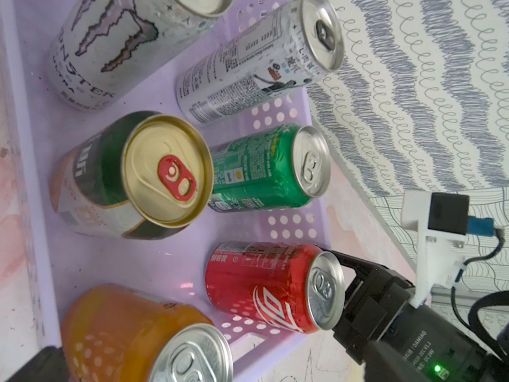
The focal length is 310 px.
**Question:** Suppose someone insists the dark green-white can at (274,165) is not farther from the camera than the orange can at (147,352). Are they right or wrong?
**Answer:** Wrong

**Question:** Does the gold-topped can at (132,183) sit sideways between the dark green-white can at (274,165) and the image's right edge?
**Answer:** No

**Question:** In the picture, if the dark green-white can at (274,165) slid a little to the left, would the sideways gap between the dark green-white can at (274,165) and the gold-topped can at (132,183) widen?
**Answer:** No

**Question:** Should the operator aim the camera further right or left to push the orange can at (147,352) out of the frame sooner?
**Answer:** Right

